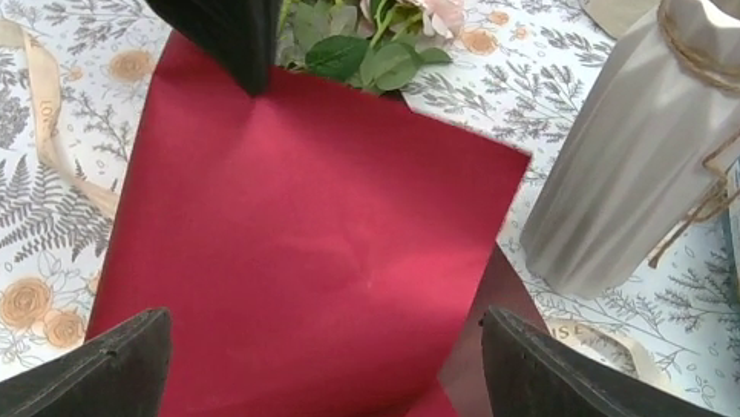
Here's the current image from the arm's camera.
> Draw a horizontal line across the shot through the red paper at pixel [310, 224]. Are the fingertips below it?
yes
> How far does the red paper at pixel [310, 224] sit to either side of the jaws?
9 millimeters left
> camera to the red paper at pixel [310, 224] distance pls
314 millimeters
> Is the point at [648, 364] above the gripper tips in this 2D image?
no
